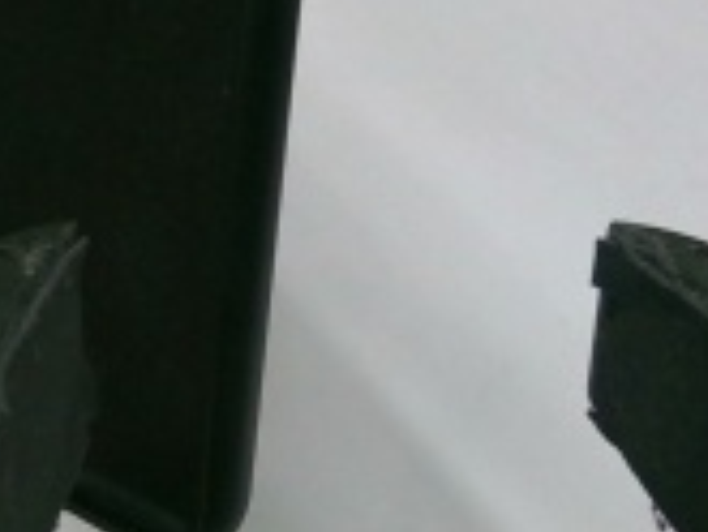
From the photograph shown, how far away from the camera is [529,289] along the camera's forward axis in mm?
282

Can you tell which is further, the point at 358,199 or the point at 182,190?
the point at 358,199

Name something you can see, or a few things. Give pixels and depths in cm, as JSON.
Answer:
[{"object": "case", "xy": [87, 83], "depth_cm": 12.7}]

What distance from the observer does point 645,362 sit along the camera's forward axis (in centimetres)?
9.3

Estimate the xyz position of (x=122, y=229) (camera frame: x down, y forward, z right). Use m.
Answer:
(-0.005, 0.134, -0.034)

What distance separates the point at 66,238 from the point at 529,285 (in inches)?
8.26

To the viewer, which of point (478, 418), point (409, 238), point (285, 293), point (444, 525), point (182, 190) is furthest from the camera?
point (409, 238)

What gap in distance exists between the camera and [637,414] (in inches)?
3.72

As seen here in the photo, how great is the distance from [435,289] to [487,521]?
75 millimetres

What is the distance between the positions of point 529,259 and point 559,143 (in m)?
0.069

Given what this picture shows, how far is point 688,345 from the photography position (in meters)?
0.087

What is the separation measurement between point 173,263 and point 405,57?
0.257 meters

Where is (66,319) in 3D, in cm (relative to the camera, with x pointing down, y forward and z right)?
(0.5, 8.6, -2.7)

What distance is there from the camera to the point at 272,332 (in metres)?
0.252

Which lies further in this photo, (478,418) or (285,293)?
(285,293)

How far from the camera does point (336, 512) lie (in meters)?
0.216

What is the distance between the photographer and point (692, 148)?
13.90 inches

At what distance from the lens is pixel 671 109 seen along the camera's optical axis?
0.371m
